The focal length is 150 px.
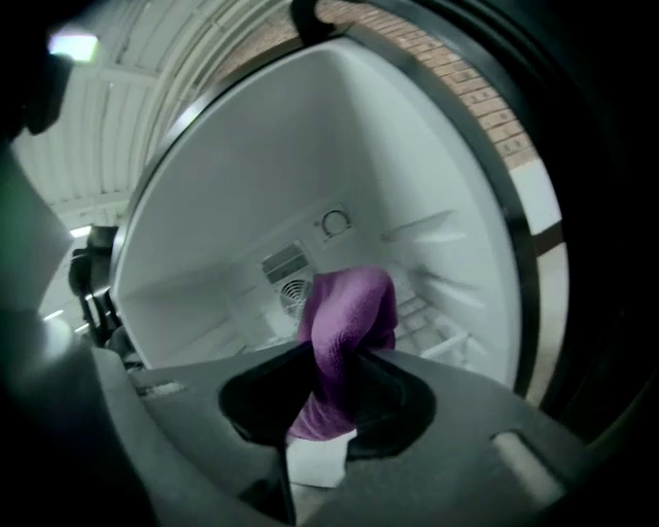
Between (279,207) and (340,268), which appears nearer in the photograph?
(279,207)

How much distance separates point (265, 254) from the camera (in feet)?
0.934

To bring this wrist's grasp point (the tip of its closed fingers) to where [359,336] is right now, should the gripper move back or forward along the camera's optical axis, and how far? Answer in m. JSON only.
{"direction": "back", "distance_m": 0.019}

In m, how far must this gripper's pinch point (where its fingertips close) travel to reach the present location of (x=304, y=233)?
0.198

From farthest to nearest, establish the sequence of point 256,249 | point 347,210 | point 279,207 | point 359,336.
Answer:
point 256,249
point 347,210
point 279,207
point 359,336

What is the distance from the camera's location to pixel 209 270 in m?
0.259

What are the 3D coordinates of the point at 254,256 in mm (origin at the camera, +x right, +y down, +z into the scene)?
(-150, -17, 289)

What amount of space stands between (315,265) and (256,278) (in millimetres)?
128

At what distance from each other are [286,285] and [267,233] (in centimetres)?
10.2

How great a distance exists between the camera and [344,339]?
85mm

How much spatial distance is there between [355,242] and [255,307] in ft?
0.802

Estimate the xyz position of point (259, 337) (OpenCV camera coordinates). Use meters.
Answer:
(-0.162, 0.163, 0.319)

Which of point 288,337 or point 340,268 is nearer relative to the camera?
point 340,268

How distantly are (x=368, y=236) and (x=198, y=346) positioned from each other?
0.346 m

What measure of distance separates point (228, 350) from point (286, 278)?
197 mm

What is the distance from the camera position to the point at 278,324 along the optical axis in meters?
0.304

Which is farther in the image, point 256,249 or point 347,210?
point 256,249

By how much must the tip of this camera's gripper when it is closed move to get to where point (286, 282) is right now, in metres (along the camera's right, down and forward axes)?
(-0.077, -0.021, 0.179)

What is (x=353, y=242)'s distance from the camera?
0.833 ft

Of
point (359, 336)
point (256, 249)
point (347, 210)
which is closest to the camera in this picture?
point (359, 336)

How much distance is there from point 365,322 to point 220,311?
13.22 inches

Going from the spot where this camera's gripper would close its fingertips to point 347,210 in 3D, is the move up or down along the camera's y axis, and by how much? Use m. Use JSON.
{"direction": "up", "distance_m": 0.143}

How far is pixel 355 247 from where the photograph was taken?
10.01 inches

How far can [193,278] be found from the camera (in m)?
0.238

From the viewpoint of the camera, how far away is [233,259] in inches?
11.33

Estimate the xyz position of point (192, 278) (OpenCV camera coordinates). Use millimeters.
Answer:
(-261, 24, 235)

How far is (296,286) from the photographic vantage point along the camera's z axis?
0.920 feet
